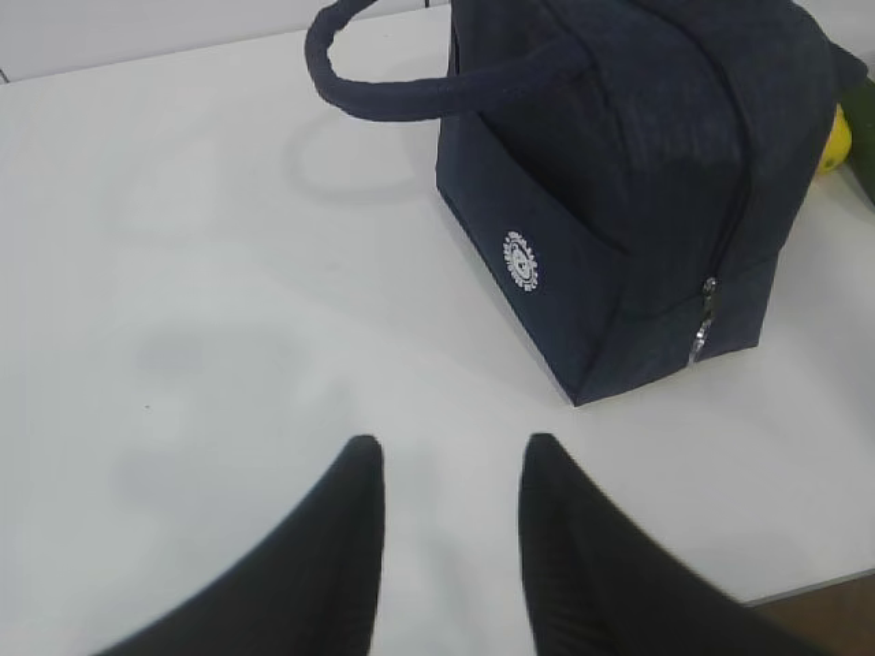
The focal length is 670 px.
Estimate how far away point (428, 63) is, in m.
0.60
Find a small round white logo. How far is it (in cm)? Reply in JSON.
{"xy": [521, 260], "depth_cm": 38.0}
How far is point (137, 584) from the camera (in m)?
0.35
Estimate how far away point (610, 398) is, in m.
0.39
